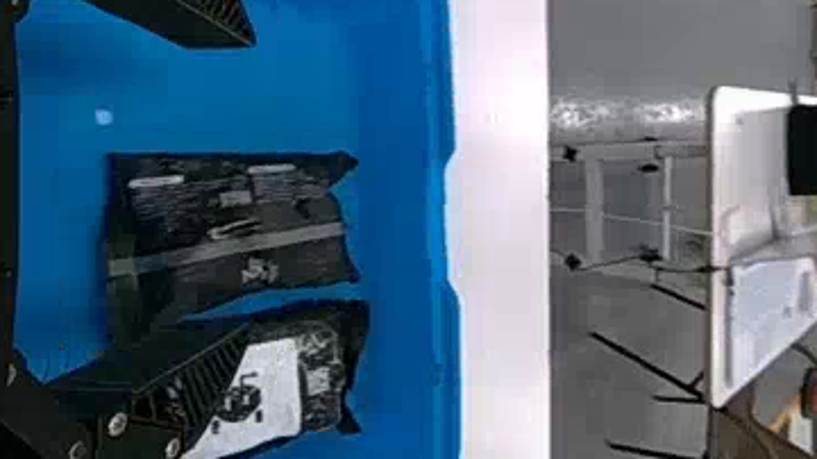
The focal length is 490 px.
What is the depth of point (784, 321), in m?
1.111
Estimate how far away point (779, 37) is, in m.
3.107
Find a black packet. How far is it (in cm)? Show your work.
Position in the image: (225, 223)
Edge pixels: (107, 250), (345, 247)
Apparent size = √((345 - 107)² + (250 - 247)²) = 238 px
Actual size ≈ 12.5 cm
Depth = focal length · actual size / apparent size = 490 · 12.5 / 238 = 25.7 cm
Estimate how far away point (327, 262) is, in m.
0.301
